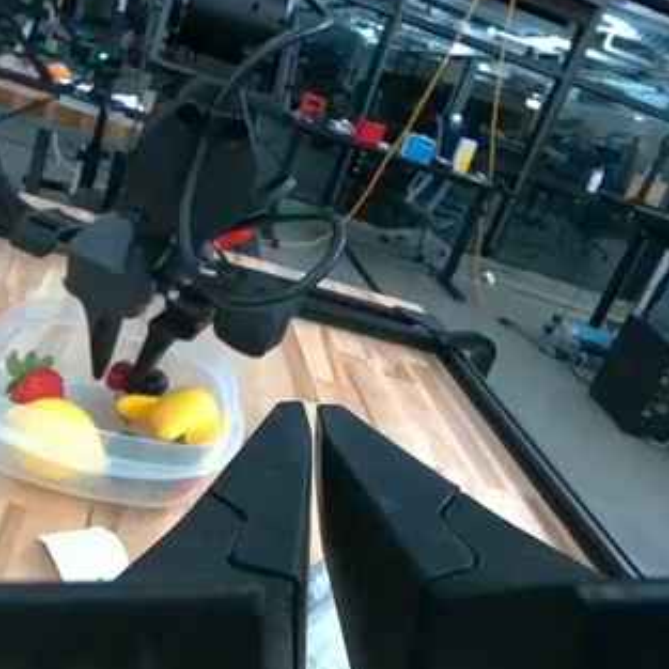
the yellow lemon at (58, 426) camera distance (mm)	383
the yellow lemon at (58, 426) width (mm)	45
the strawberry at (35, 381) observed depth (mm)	421
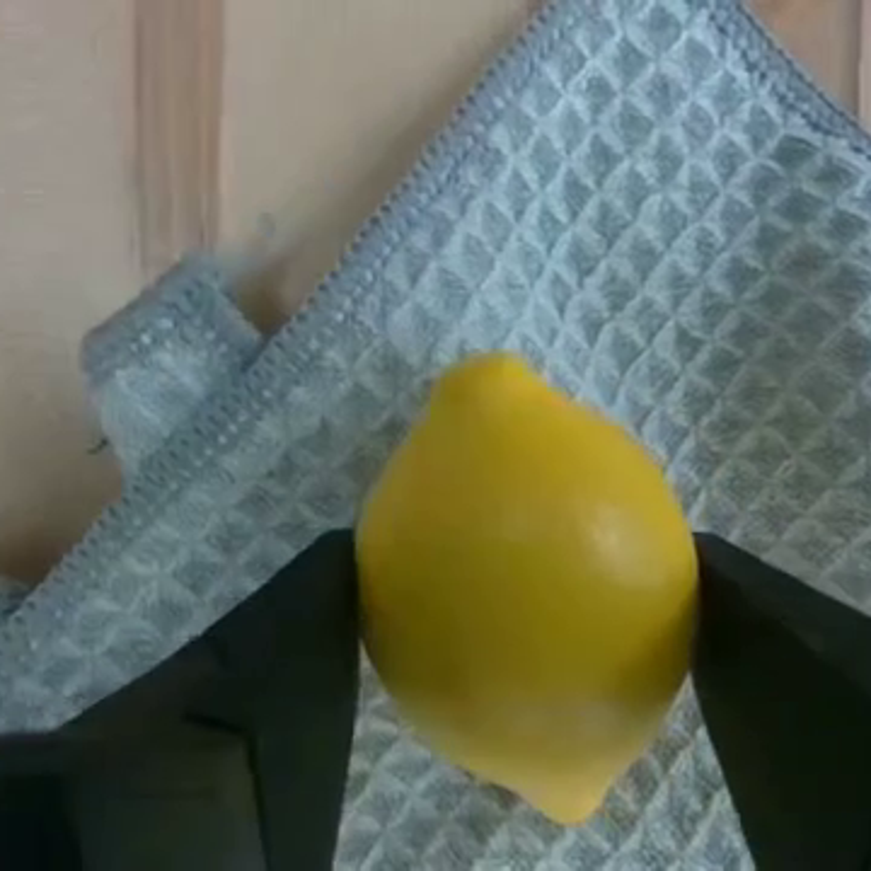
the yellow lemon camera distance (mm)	86
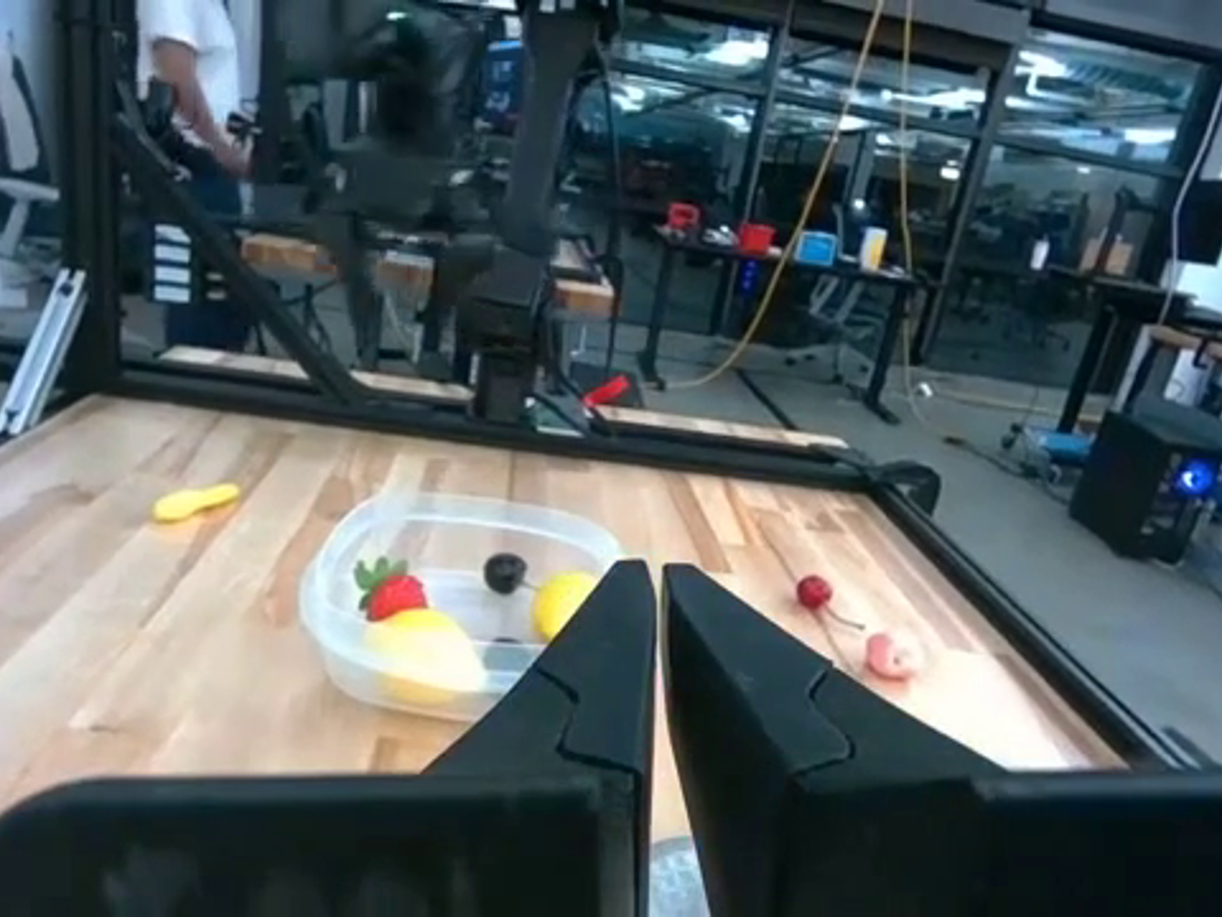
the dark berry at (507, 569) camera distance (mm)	513
